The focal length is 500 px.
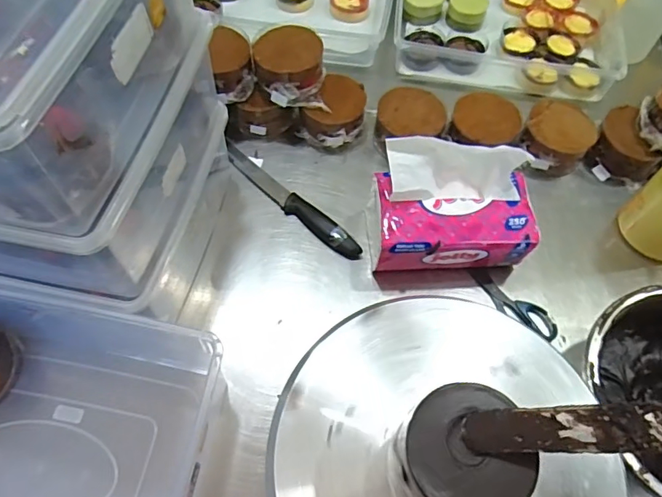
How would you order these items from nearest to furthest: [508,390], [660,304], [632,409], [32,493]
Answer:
[632,409]
[508,390]
[32,493]
[660,304]

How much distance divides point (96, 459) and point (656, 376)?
61.2 centimetres

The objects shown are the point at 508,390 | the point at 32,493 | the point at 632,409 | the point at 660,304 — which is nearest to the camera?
the point at 632,409

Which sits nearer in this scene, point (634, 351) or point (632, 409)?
point (632, 409)

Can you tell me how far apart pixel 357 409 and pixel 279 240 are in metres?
0.286

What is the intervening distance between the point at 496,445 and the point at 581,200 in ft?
1.564

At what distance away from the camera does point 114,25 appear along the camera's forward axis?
0.335 metres

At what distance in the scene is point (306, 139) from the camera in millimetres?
725

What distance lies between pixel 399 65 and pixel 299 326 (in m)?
0.465

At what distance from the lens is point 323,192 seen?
69.7cm

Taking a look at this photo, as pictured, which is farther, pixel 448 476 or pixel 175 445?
pixel 175 445

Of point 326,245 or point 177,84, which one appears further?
point 326,245

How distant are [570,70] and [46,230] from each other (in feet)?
2.522

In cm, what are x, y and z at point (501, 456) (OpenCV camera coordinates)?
(12.3, 15.0, 35.8)

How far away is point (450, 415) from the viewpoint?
37.1cm

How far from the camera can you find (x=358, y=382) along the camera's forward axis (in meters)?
0.443

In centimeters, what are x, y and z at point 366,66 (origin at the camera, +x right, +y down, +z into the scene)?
(5.8, -30.1, 81.9)

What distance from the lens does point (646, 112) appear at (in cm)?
67.1

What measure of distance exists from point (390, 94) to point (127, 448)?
55.9 cm

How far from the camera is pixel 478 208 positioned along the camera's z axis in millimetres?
571

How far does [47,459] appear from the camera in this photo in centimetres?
51.4

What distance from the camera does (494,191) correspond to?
584mm

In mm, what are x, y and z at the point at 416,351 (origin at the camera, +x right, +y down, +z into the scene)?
(81, 97, 465)
